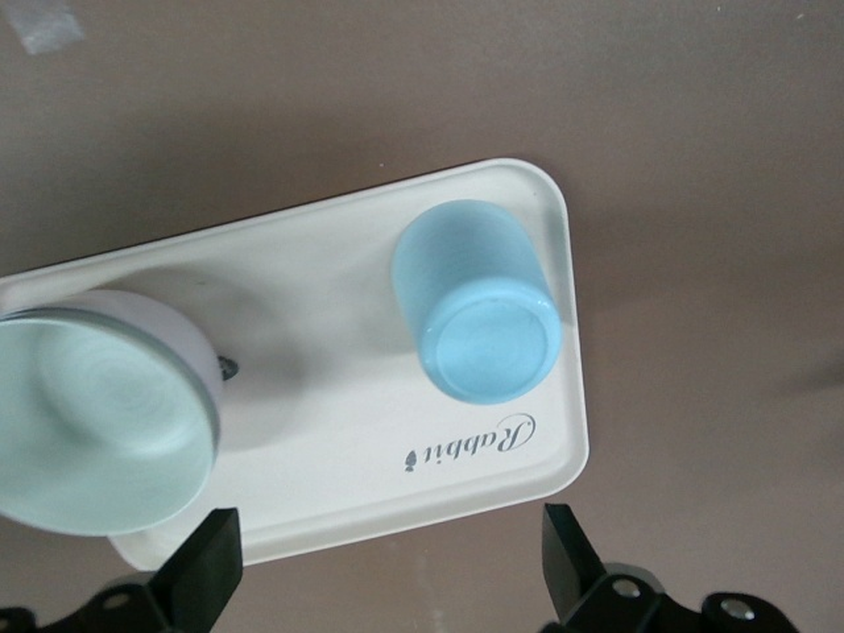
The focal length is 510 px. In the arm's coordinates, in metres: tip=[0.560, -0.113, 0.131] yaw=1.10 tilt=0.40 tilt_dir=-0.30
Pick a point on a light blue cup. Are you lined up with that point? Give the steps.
Light blue cup: pixel (470, 286)
Going straight down, the gripper lands at: (388, 323)
Error right in the image ≈ 0.033 m
Error up in the image ≈ 0.055 m
Image right, in the arm's axes = (cos(yaw), sin(yaw)) = (cos(1.10), sin(1.10)) = (0.454, 0.891)
Image up, in the arm's axes = (-sin(yaw), cos(yaw)) = (-0.891, 0.454)
Move = error right × image right + error up × image up = 0.033 × (0.454, 0.891) + 0.055 × (-0.891, 0.454) = (-0.034, 0.054) m
Goal = tip + move = (0.560, -0.113) + (-0.034, 0.054) = (0.526, -0.059) m
Distance to move = √((-0.034)² + 0.054²) = 0.064 m
Lined up (within 0.02 m)? 0.064 ≥ 0.02, so no
